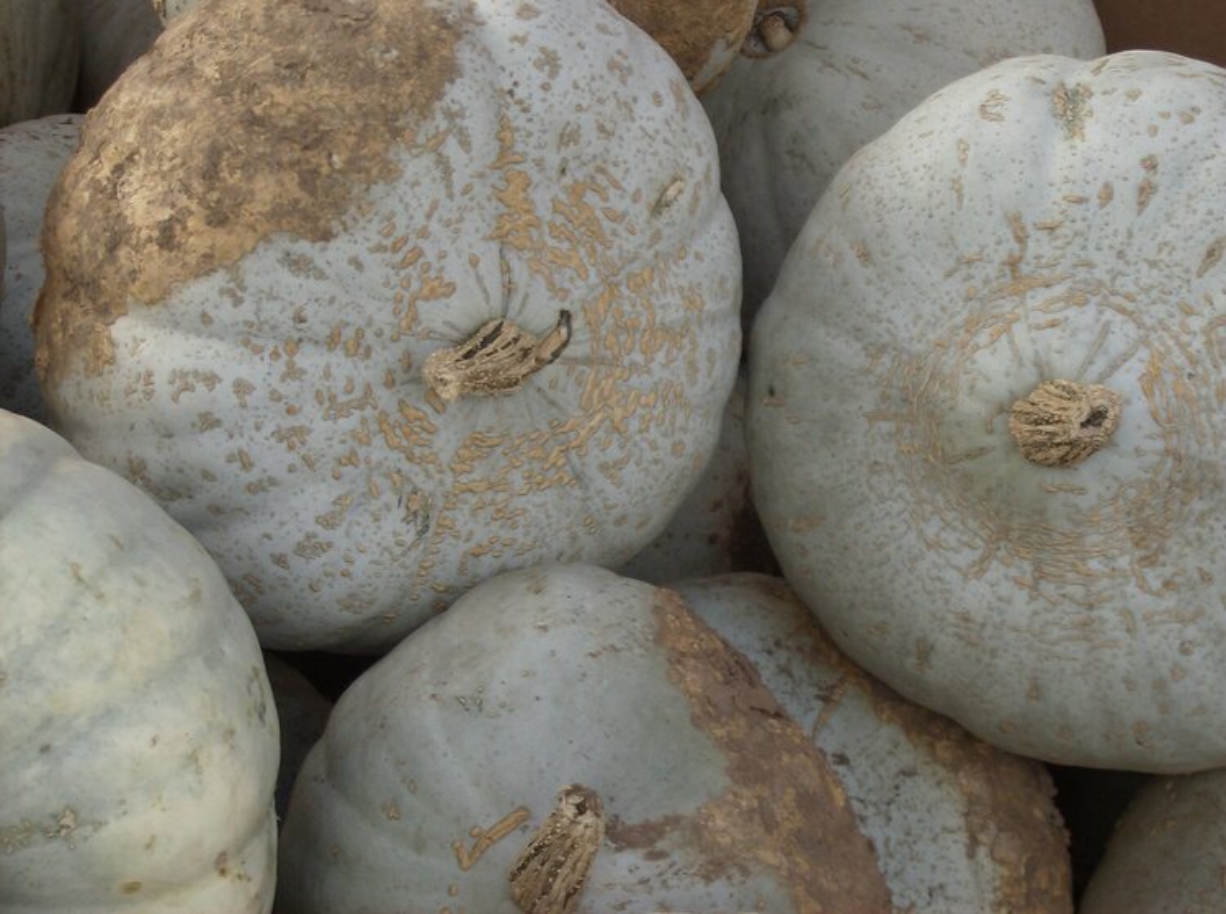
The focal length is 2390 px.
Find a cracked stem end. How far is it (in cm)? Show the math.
Location: (1064, 422)
Endpoints: (1011, 434), (1122, 406)
Apparent span = √((1122 − 1011)² + (434 − 406)²) = 114 px
True span ≈ 4.7 cm
Distance = focal length × true span ÷ apparent span = 2390 × 4.7 ÷ 114 = 98.5 cm
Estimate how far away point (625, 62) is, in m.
1.07
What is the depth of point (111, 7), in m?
1.44
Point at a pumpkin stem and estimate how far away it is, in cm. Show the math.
Location: (492, 360)
Endpoints: (425, 386), (569, 331)
Apparent span = √((569 − 425)² + (386 − 331)²) = 154 px
True span ≈ 6.6 cm
Distance = focal length × true span ÷ apparent span = 2390 × 6.6 ÷ 154 = 102.4 cm
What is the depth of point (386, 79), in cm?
101.5
